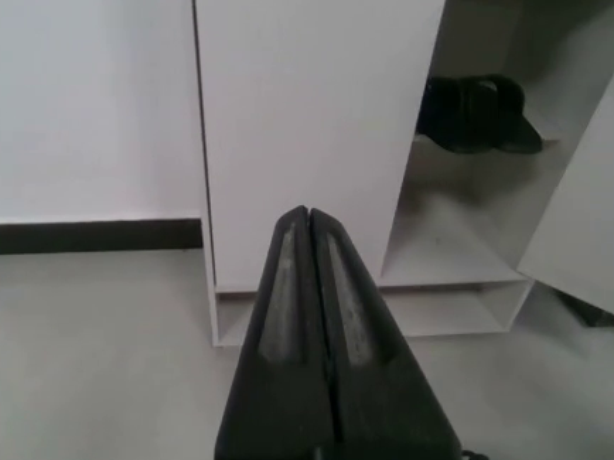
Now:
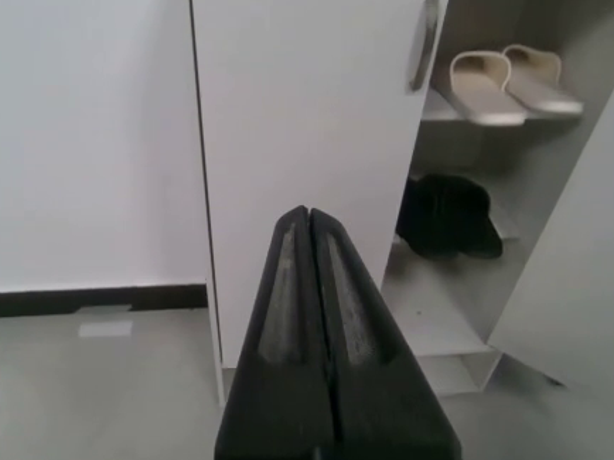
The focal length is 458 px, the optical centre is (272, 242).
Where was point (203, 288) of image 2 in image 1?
[197, 223]
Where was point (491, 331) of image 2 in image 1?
[521, 256]
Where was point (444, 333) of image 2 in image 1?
[468, 261]
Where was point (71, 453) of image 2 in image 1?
[45, 391]
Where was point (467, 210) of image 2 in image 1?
[497, 110]
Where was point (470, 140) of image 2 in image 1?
[495, 48]
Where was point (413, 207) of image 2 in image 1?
[436, 103]
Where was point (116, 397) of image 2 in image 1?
[99, 334]
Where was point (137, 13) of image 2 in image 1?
out of view
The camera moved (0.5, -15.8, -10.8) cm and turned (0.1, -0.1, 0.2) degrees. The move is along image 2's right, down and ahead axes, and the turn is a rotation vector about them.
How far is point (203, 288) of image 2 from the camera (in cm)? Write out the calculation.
Match in image 1: (197, 223)
Lens distortion: small
With the camera's turn undone = (197, 223) rotated by (-0.1, 0.1, -0.2) degrees = (198, 224)
Shift in y = 224 − 288 = -64 px
Pixels from centre = 224 − 242 = -18 px
Depth = (focal length × move down − pixels from centre × move ahead) ÷ shift = (458 × (-15.8) − (-18) × (-10.8)) ÷ (-64) = (-7236.4 − 194.4) ÷ (-64) = -7430.8 ÷ (-64) = 116.1 cm
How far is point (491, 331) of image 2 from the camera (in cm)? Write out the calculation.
Match in image 1: (521, 256)
Lens distortion: small
With the camera's turn undone = (521, 256) rotated by (-0.1, 0.1, -0.2) degrees = (522, 256)
Shift in y = 256 − 331 = -75 px
Pixels from centre = 256 − 242 = 14 px
Depth = (focal length × move down − pixels from centre × move ahead) ÷ shift = (458 × (-15.8) − 14 × (-10.8)) ÷ (-75) = (-7236.4 − (-151.2)) ÷ (-75) = -7085.2 ÷ (-75) = 94.5 cm
